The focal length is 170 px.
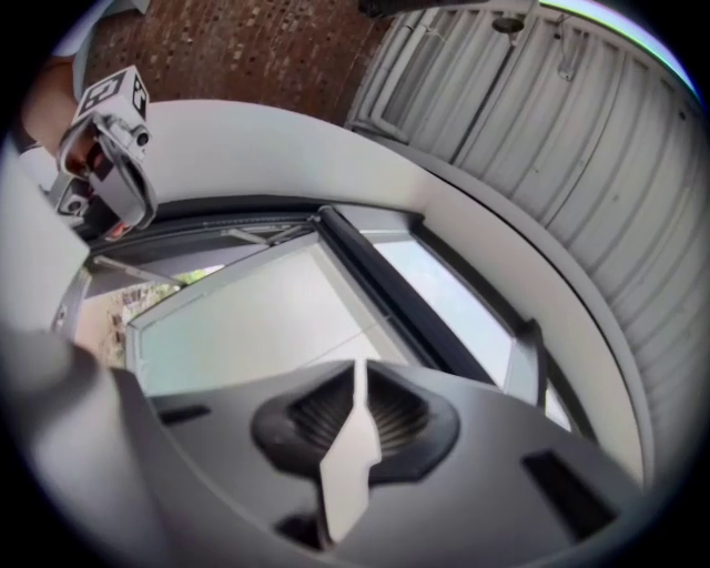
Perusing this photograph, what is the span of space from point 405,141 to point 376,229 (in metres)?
1.093

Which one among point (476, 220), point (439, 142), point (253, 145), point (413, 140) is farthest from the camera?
point (413, 140)

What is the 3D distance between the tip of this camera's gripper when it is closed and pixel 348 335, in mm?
319

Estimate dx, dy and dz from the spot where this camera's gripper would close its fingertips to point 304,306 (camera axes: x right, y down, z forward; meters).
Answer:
(-0.141, 0.023, 0.341)

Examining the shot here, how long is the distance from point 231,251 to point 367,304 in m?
0.470

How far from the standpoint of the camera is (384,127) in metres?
1.053

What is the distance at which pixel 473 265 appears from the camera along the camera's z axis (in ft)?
2.744

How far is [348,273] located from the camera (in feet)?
1.517

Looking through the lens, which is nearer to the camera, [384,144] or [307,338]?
[307,338]

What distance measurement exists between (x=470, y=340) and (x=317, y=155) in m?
0.874

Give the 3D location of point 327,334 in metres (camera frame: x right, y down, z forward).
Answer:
(-0.077, 0.140, 0.409)

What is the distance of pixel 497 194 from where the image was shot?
71.4 centimetres

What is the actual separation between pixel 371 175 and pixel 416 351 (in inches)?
24.79

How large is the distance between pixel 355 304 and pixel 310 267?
19.6 centimetres

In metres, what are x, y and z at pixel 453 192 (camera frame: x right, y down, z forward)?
(0.547, -0.499, 0.824)

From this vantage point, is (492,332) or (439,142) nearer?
(492,332)

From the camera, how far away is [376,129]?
108.9 cm

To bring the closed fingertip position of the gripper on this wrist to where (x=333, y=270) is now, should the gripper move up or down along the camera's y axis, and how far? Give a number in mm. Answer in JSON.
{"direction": "up", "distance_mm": 82}

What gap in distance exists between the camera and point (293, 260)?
0.545 metres

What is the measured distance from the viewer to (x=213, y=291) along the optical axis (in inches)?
17.44

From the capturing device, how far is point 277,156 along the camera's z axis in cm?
37.3

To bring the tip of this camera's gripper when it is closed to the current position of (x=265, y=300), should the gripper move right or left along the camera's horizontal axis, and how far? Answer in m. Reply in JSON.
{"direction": "left", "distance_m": 0.262}

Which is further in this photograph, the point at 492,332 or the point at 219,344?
the point at 492,332

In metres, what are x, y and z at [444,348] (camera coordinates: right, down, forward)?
(0.173, 0.140, 0.300)

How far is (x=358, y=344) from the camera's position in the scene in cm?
40.0

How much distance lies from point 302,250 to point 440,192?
86.7cm

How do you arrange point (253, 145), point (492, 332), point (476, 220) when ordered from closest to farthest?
point (253, 145) < point (492, 332) < point (476, 220)
